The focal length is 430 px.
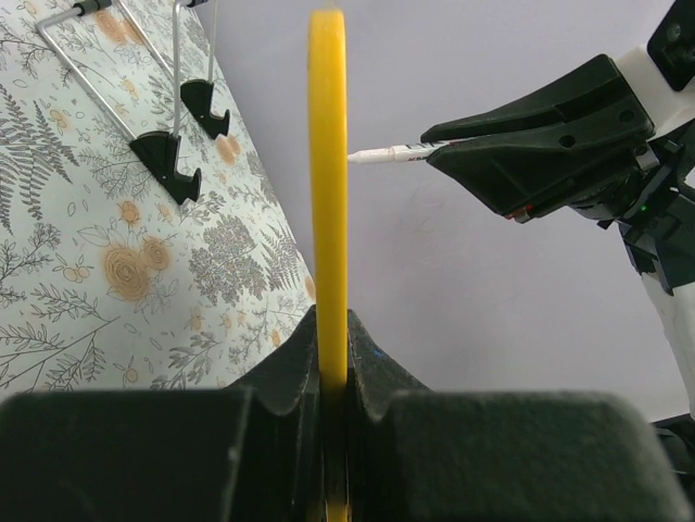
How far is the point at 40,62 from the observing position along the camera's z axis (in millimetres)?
312

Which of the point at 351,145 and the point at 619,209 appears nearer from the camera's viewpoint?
the point at 619,209

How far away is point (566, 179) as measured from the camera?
0.892 feet

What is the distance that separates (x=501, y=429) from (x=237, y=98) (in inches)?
28.56

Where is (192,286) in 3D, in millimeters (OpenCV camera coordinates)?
(-133, 19, 386)

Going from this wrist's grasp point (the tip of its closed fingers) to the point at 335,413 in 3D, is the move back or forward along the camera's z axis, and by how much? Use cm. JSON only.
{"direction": "back", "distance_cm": 5.9}

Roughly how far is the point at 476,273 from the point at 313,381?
63.3cm

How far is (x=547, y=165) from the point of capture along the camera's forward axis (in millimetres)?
268

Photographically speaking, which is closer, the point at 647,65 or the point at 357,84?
the point at 647,65

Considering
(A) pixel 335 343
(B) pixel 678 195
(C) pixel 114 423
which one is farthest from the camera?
(B) pixel 678 195

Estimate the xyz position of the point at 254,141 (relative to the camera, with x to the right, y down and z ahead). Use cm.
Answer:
(-13.6, -19.8, 68.6)

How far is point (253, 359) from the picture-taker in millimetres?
436

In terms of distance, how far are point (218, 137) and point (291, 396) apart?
20.99 inches

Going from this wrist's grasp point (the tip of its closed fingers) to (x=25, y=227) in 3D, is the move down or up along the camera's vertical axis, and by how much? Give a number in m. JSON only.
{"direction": "up", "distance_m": 0.040}

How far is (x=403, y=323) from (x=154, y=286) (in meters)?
0.47

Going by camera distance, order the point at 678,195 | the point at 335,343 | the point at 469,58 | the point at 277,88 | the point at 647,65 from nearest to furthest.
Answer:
the point at 335,343, the point at 647,65, the point at 678,195, the point at 469,58, the point at 277,88

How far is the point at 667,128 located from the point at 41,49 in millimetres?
434

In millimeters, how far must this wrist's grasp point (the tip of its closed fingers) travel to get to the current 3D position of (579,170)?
205

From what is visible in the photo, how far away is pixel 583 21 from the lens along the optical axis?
57.2 centimetres

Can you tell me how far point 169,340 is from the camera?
333mm

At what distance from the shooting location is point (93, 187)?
1.035ft

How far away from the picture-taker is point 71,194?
11.56 inches

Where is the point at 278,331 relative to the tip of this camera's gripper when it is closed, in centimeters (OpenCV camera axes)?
(-7.1, 6.1, 36.1)

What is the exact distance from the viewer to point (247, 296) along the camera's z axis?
47.0 centimetres

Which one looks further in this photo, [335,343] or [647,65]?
[647,65]

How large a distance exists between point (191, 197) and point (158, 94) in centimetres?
13.4

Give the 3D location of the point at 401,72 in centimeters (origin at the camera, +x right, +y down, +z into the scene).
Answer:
(9.3, -28.7, 63.3)
